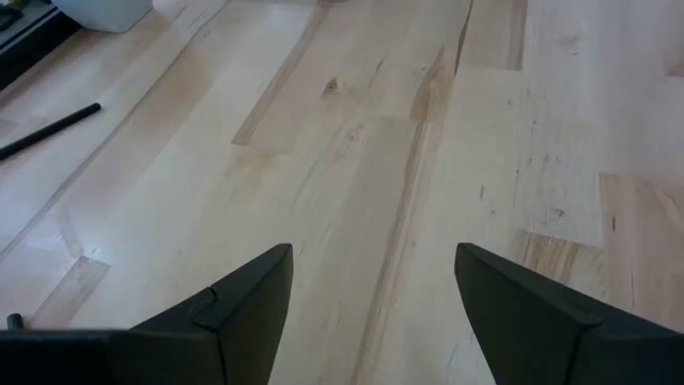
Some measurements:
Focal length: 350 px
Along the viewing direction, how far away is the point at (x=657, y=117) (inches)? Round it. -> 8 inches
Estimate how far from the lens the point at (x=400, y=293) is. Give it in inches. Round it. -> 6 inches
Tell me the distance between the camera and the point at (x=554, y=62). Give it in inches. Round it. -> 9 inches
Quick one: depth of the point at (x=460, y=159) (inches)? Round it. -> 8 inches
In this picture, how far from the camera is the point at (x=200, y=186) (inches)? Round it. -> 8 inches
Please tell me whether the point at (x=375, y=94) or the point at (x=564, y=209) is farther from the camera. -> the point at (x=375, y=94)
